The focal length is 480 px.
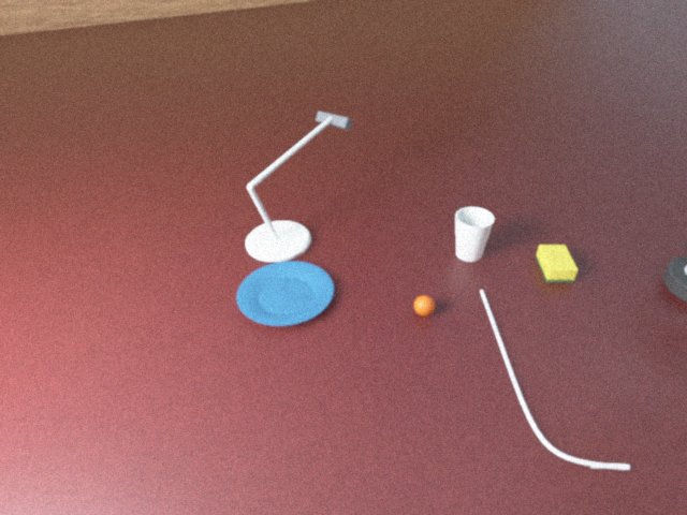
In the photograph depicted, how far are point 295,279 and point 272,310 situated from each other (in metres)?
0.103

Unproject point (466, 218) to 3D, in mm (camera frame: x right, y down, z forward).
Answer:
(277, -88, 1076)

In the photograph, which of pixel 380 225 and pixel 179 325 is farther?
pixel 380 225

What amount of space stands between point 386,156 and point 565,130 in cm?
63.1

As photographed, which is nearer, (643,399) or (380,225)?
(643,399)

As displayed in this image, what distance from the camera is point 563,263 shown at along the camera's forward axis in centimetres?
100.2

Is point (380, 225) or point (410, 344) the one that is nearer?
point (410, 344)

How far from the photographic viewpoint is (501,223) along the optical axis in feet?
3.897

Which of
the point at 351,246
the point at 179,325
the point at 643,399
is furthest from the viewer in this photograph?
the point at 351,246

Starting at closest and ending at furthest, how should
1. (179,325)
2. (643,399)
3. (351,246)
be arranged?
(643,399), (179,325), (351,246)

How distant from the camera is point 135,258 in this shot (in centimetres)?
112.6

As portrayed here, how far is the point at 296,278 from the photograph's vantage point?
104.1cm

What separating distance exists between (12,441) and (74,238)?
57.8cm

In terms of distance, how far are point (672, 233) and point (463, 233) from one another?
532 mm

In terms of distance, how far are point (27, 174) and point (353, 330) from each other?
1.224 metres

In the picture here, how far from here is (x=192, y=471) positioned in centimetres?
70.6

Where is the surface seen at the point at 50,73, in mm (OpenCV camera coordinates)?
(-1436, -904, 2345)

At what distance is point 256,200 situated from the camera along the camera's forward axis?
1.025 m

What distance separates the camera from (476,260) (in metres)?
1.073

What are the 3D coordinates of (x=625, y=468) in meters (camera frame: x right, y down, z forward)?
(0.402, 0.301, 0.682)

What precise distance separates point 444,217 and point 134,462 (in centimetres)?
86.5

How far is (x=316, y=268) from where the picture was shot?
1047 millimetres

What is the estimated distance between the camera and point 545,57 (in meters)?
2.279
